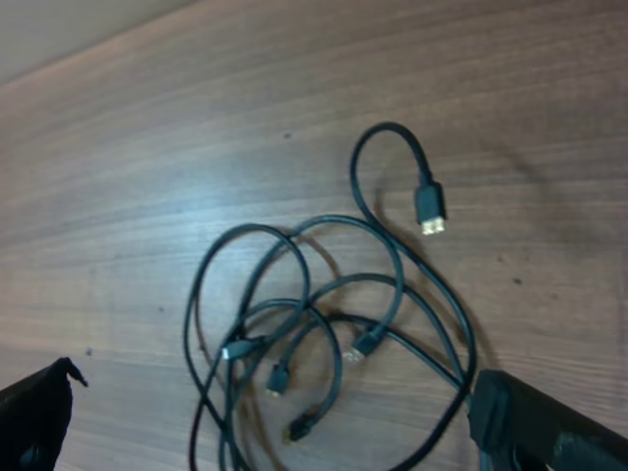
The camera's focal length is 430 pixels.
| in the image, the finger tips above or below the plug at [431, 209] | below |
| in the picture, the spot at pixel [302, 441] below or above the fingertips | below |
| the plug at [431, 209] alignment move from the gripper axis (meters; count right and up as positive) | [0.11, -0.04] |
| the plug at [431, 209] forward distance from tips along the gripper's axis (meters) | 0.21 |
